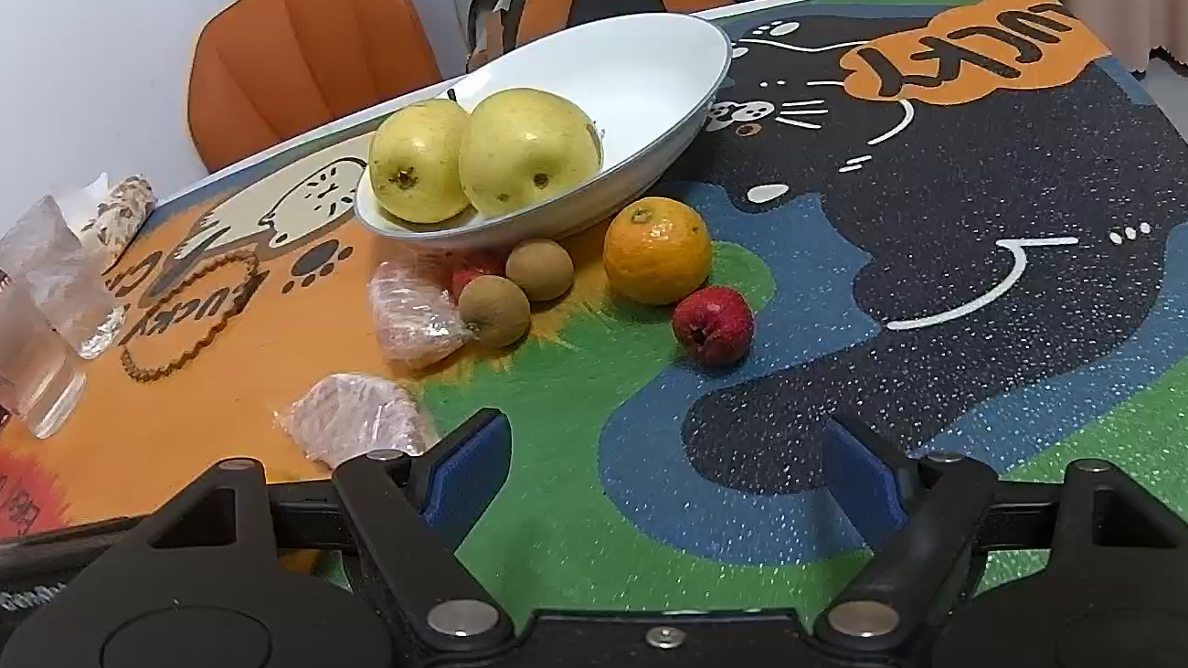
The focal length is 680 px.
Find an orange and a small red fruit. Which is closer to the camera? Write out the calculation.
Orange: at (657, 242), depth ≈ 22.9 cm
Small red fruit: at (714, 320), depth ≈ 20.5 cm
Comparison: 20.5 < 22.9
Closer to the camera: small red fruit
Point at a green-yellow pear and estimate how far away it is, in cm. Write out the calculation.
Pixel: (531, 147)
Edges: (459, 167), (591, 123)
Span in the image = √((591 − 459)² + (167 − 123)²) = 139 px
True span ≈ 5.6 cm
Distance from the camera = focal length × true span / span in the image = 680 × 5.6 / 139 = 27.4 cm
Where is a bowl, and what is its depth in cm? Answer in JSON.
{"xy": [647, 77], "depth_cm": 36.9}
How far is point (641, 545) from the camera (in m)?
0.174
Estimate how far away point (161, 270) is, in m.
0.483
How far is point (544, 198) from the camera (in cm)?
26.1
